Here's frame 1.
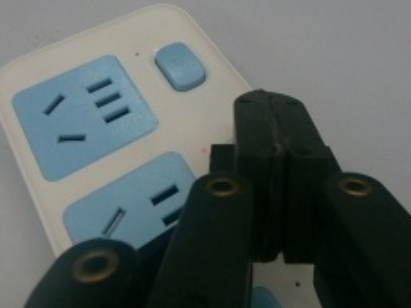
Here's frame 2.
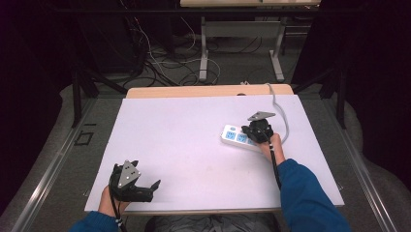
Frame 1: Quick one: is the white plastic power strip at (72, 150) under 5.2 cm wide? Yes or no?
No
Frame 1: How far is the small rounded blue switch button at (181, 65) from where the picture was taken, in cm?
13 cm
